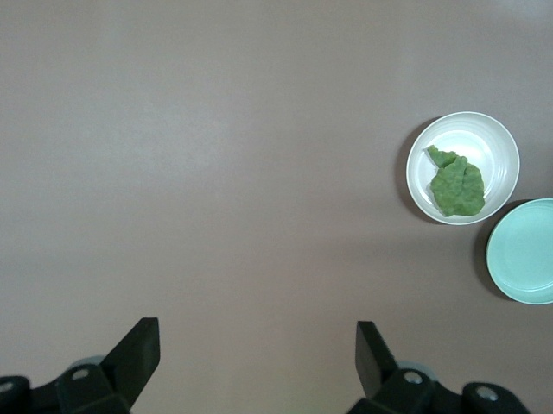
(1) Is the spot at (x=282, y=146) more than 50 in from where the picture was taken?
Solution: no
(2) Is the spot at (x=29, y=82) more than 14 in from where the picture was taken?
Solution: yes
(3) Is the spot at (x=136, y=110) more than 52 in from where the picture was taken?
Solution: no
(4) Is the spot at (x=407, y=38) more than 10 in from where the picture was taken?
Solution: yes
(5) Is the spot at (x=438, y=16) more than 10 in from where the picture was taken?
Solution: yes
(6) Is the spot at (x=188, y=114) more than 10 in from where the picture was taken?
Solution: yes
